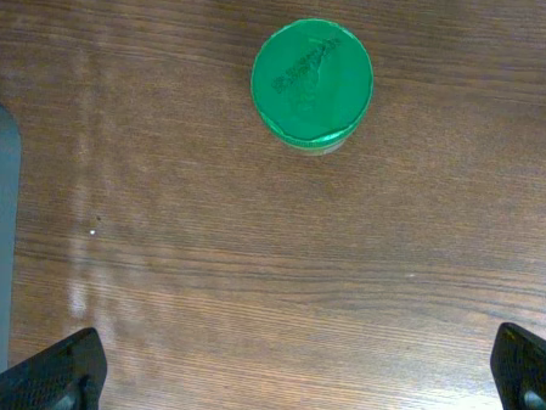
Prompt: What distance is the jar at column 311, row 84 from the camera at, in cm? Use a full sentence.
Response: The camera's distance to the jar at column 311, row 84 comes out to 21.0cm.

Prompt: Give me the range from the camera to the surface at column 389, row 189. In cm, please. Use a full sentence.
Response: Along the camera's viewing axis, the surface at column 389, row 189 is 29.1cm out.

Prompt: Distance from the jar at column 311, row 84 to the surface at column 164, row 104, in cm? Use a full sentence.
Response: Between the surface at column 164, row 104 and the jar at column 311, row 84, the distance is 14.2cm.

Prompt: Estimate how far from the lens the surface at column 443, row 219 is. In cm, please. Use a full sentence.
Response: In this image, the depth of the surface at column 443, row 219 is roughly 28.8cm.

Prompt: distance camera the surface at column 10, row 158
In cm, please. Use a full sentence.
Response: Measured from the camera, the surface at column 10, row 158 is 30.7cm away.

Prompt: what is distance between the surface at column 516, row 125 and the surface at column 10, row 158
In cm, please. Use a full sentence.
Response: Taking depth into account, the surface at column 516, row 125 and the surface at column 10, row 158 are 37.7cm apart.

